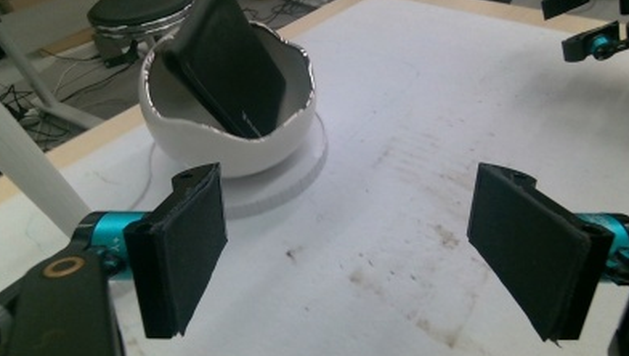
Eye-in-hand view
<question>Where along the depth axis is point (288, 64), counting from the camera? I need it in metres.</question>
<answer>0.312 m</answer>
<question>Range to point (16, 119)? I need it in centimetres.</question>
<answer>152.7 cm</answer>
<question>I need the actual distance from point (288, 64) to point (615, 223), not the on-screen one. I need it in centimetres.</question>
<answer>27.5 cm</answer>
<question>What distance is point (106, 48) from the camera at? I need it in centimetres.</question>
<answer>191.3 cm</answer>
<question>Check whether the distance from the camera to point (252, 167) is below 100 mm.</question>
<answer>no</answer>
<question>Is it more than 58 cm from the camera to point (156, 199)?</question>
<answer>no</answer>
